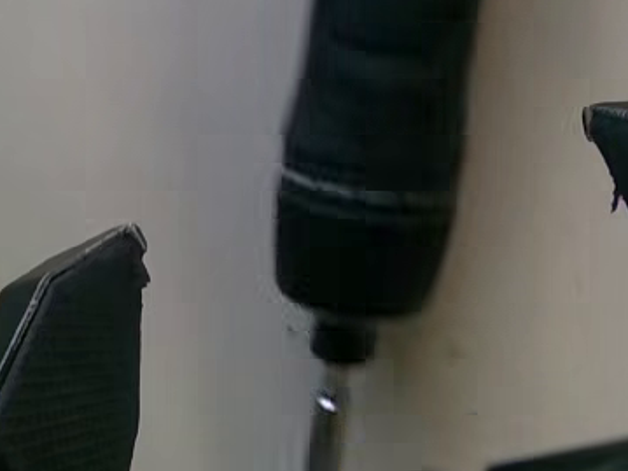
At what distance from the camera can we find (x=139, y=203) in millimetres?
172

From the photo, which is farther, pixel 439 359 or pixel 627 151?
pixel 439 359

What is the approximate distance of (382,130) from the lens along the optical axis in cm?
12.0

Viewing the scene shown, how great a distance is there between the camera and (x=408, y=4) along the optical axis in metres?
0.112

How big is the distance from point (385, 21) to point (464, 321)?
0.073m

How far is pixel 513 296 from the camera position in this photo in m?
0.152

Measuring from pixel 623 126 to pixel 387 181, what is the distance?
0.043 metres

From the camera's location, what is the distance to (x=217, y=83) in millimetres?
158

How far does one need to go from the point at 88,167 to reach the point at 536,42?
112 mm

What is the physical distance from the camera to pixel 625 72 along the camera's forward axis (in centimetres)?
13.4

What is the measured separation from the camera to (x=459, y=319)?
15.6 cm

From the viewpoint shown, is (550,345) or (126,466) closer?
(126,466)

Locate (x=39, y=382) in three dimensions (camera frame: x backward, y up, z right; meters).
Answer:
(-0.074, -0.015, -0.029)

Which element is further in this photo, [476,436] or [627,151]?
[476,436]

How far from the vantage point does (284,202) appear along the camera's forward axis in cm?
13.0

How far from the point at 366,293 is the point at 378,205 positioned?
0.018m

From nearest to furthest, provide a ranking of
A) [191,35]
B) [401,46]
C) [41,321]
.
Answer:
[41,321], [401,46], [191,35]

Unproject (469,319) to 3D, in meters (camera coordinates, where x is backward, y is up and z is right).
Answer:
(-0.156, -0.018, 0.035)

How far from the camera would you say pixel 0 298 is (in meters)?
0.084

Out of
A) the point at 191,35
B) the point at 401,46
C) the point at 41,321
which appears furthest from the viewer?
the point at 191,35

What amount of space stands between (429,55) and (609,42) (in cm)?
4.3

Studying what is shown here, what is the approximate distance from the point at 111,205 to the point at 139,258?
71mm

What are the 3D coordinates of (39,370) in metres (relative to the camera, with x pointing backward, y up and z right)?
(-0.075, -0.014, -0.029)
